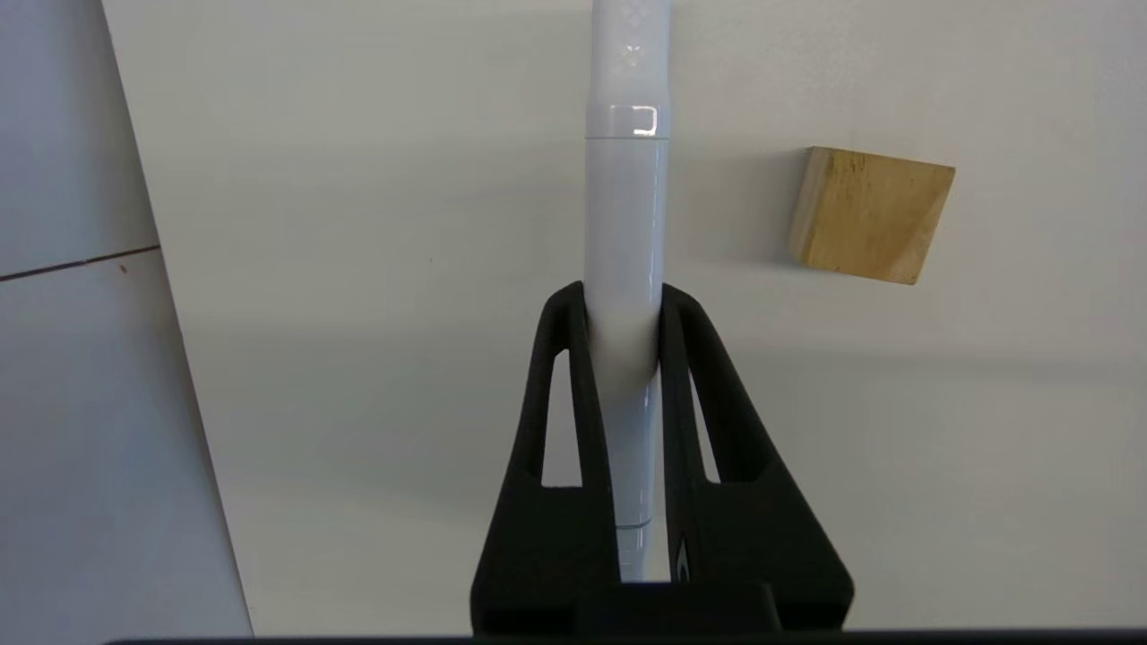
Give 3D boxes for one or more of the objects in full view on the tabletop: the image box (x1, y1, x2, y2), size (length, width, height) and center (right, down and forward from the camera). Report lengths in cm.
- wooden block: [789, 147, 955, 285]; [2.7, 2.5, 2.4]; [6.5, -2.6, 13.2] cm

